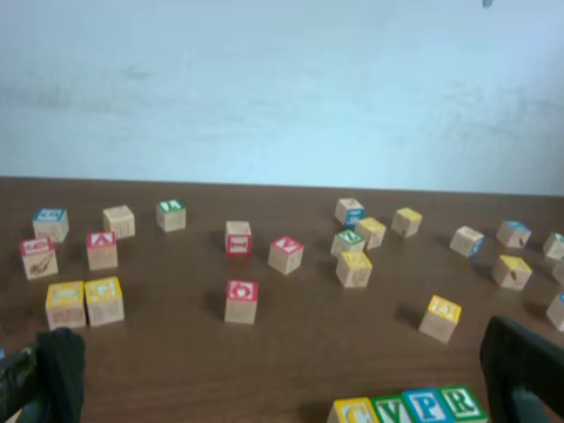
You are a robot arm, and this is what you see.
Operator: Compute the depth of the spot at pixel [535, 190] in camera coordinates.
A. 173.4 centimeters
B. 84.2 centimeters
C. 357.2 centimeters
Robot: B.
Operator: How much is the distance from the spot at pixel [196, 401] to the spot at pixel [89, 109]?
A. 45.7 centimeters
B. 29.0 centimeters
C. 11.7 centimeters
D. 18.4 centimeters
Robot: A.
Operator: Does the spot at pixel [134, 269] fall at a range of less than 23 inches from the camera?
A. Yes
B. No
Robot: A.
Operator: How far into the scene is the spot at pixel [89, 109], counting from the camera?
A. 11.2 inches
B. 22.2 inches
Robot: B.
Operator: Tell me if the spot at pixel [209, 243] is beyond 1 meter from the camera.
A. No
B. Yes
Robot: A.
